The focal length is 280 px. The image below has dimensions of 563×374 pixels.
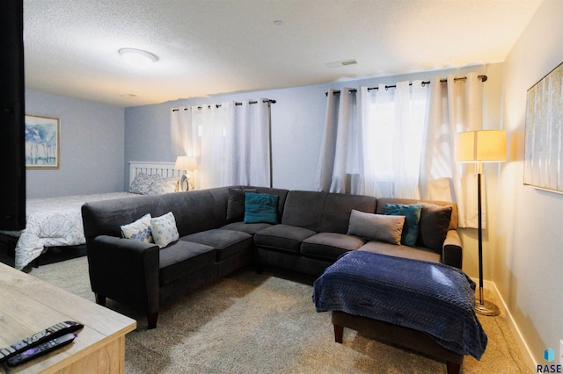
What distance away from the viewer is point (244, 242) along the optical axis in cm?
309

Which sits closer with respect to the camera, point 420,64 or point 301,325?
point 301,325

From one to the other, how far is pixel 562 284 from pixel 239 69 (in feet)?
10.7

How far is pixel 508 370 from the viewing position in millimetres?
1795

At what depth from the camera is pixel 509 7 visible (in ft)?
6.29

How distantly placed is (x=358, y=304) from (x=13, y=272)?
72.0 inches

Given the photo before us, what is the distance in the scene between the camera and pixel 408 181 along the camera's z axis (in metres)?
3.25

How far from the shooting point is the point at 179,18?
2.17m

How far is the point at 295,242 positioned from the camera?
2.96 metres

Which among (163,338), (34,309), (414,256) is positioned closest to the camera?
(34,309)

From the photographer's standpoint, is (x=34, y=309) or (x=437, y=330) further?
(x=437, y=330)

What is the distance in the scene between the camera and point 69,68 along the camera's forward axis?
11.1ft

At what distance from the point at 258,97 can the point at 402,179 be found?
7.79 feet

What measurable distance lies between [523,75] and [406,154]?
1242 millimetres

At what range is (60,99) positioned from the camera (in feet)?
15.9

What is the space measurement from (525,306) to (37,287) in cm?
285

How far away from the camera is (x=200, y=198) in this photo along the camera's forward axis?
11.4ft

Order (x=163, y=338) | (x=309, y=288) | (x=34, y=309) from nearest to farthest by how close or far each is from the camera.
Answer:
(x=34, y=309), (x=163, y=338), (x=309, y=288)

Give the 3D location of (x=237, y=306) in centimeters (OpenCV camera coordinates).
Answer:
(-40, 107, 254)

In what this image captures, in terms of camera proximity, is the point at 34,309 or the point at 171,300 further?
the point at 171,300

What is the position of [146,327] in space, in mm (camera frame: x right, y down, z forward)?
(-1030, 1077, 2170)

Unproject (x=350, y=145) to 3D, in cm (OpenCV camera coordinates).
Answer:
(88, -53, 363)

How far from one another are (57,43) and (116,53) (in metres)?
0.47
